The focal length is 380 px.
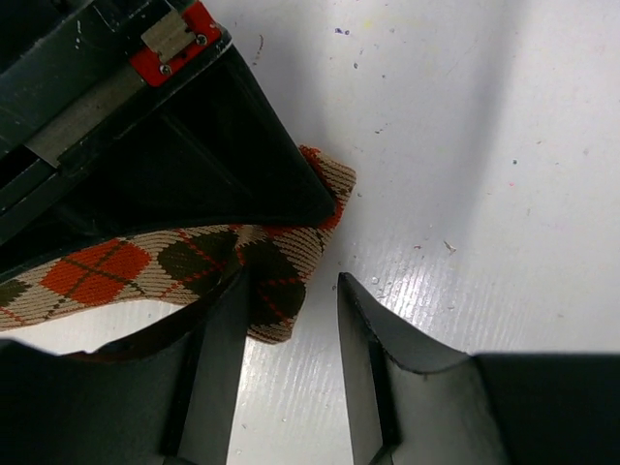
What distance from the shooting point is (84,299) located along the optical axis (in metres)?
0.177

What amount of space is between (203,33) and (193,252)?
0.105m

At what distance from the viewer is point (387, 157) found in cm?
17.3

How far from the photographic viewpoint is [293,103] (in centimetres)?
17.2

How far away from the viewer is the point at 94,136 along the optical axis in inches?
3.33

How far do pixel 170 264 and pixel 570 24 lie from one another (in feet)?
0.674

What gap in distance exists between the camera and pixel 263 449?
0.191 metres

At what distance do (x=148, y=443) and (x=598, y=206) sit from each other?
0.646 feet

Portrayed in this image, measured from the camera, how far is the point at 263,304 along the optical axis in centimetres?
15.2

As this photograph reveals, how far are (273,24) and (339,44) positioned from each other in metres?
0.031

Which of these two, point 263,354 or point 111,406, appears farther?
point 263,354

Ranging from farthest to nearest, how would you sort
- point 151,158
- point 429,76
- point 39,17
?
point 429,76 → point 151,158 → point 39,17

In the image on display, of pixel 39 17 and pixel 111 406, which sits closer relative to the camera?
pixel 111 406

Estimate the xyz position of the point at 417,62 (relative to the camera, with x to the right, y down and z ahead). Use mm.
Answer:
(48, -77, 168)

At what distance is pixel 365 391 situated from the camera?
0.076 m

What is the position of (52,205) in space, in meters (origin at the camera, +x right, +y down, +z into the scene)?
(-0.069, -0.008, 0.101)

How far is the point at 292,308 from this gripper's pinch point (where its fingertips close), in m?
0.012

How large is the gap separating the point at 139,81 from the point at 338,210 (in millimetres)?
93

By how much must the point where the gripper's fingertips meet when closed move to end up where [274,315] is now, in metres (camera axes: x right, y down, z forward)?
(-0.008, 0.014, 0.003)

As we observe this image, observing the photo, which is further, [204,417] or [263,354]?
[263,354]

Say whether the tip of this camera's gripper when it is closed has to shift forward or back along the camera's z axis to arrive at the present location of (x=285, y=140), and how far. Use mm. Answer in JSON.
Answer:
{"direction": "back", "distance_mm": 26}

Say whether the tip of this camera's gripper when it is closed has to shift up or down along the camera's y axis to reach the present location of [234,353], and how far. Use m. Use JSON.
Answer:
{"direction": "down", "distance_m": 0.019}

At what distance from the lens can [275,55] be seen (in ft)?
0.559

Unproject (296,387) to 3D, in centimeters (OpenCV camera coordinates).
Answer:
(-0.6, 7.6, 18.7)

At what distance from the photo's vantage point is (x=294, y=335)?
184mm

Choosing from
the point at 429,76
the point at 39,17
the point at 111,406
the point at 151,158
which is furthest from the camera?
the point at 429,76

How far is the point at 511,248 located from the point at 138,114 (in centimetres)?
16.3
